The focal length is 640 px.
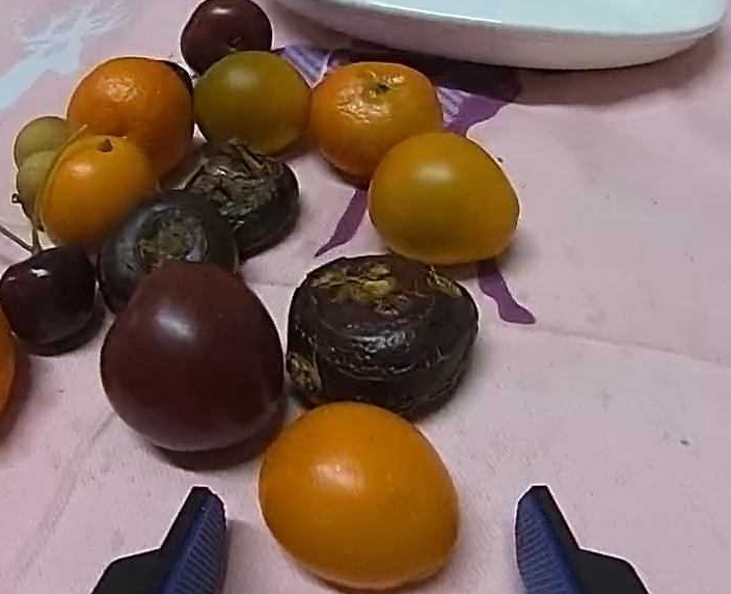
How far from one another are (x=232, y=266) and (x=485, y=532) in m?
0.093

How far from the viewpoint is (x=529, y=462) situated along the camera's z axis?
0.137 m

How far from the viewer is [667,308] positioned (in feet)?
0.545

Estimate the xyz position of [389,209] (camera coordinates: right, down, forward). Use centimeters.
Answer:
(0.6, -2.3, 17.0)

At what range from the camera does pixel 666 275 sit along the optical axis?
17.5 cm

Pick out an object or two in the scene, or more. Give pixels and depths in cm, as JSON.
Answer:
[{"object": "small orange fruit", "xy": [359, 496], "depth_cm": 10.7}]

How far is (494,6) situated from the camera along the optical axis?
295 mm

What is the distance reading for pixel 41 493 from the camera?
5.24 inches

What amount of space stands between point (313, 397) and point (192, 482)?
0.110 ft

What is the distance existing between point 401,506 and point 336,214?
0.372 ft

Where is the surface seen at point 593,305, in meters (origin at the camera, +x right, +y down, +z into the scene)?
(0.063, 0.002, 0.169)

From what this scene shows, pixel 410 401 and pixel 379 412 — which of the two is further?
pixel 410 401

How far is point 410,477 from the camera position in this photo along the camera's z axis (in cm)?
10.9

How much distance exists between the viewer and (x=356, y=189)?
207 millimetres

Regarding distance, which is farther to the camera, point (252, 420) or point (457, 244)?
point (457, 244)

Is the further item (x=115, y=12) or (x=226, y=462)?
(x=115, y=12)

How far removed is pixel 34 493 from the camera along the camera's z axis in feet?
0.437

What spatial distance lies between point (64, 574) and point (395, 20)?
20.9 cm
